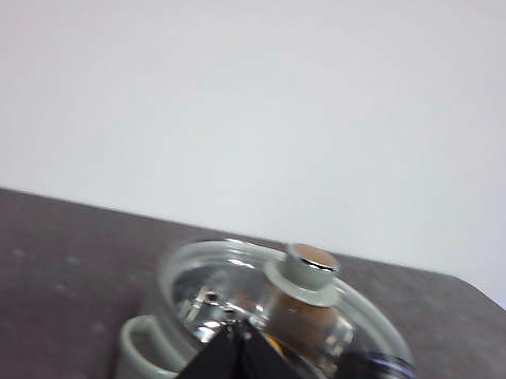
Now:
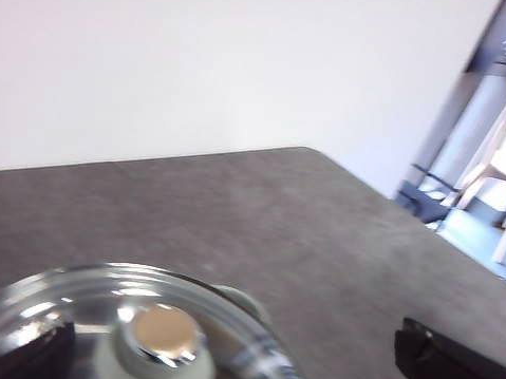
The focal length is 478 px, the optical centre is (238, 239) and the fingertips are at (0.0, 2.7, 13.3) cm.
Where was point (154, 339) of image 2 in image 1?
[310, 256]
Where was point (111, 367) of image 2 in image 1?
[276, 274]
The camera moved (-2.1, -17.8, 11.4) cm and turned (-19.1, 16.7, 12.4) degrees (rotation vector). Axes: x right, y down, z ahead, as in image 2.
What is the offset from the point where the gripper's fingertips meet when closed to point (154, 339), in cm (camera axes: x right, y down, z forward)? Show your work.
In image 1: (310, 256)
Lens distortion: small
Corrected for the turn = (310, 256) rotated by (19.1, -16.7, -12.4) degrees = (153, 91)
Parallax in y = 91 − 339 = -248 px
Pixels from centre = 91 − 239 = -148 px
Depth = (focal length × move down − pixels from centre × move ahead) / parallax = (478 × (-17.8) − (-148) × 11.4) / (-248) = (-8508.4 − (-1687.2)) / (-248) = -6821.2 / (-248) = 27.5 cm
Right of the camera = (x − centre x) × depth / focal length = (154 − 238) × 27.5 / 478 = -4.8 cm
Down from the camera = (y − centre y) × depth / focal length = (339 − 239) × 27.5 / 478 = 5.8 cm
From the fingertips = (right, down, depth) − fingertips = (-4.8, 5.8, 27.5) − (0.0, 2.7, 13.3) = (-4.8, 3.1, 14.2) cm
Would closing now pinch that exact spot? no
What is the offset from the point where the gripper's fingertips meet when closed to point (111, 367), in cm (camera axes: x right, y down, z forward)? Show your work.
In image 1: (276, 274)
Lens distortion: small
Corrected for the turn = (276, 274) rotated by (19.1, -16.7, -12.4) degrees = (123, 117)
Parallax in y = 117 − 367 = -250 px
Pixels from centre = 117 − 239 = -122 px
Depth = (focal length × move down − pixels from centre × move ahead) / parallax = (478 × (-17.8) − (-122) × 11.4) / (-250) = (-8508.4 − (-1390.8)) / (-250) = -7117.6 / (-250) = 28.5 cm
Right of the camera = (x − centre x) × depth / focal length = (111 − 238) × 28.5 / 478 = -7.6 cm
Down from the camera = (y − centre y) × depth / focal length = (367 − 239) × 28.5 / 478 = 7.6 cm
From the fingertips = (right, down, depth) − fingertips = (-7.6, 7.6, 28.5) − (0.0, 2.7, 13.3) = (-7.6, 4.9, 15.2) cm
Would closing now pinch that exact spot? no
